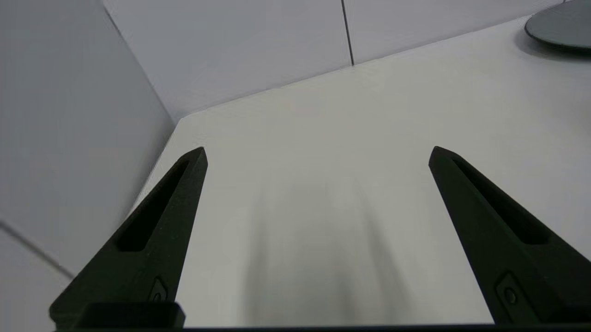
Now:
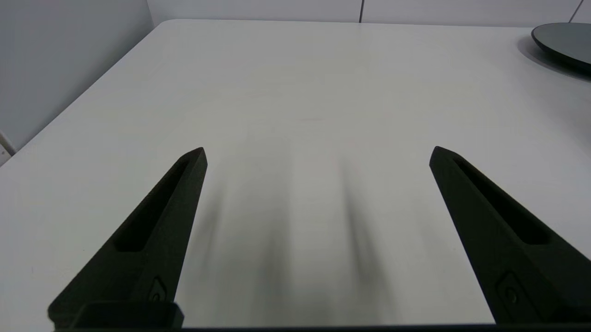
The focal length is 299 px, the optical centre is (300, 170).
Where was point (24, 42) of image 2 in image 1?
[81, 189]
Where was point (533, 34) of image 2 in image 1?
[525, 28]
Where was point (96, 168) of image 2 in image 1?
hidden
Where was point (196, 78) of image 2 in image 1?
[219, 170]
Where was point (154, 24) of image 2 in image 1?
[174, 122]
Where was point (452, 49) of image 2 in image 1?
[447, 67]
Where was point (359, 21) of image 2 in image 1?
[352, 63]
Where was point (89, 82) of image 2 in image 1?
[134, 197]
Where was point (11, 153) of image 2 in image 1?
hidden
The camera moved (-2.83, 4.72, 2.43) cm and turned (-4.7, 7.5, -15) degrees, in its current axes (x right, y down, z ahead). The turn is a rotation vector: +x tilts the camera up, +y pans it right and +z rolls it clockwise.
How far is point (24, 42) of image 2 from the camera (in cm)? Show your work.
Same point in image 1: (81, 189)
Lens distortion: small
Corrected for the turn = (81, 189) rotated by (4.7, -7.5, 15) degrees = (19, 96)
Parallax in y = 96 - 42 = 54 px
Pixels from centre = 96 - 170 = -74 px
Depth = (focal length * move down - pixels from centre * move ahead) / parallax = (299 * 4.72 - (-74) * 2.43) / 54 = (1411.28 - (-179.82)) / 54 = 1591.1 / 54 = 29.5 cm
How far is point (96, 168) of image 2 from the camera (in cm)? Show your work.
Same point in image 1: hidden, so can't triangulate
Depth: about 25.4 cm
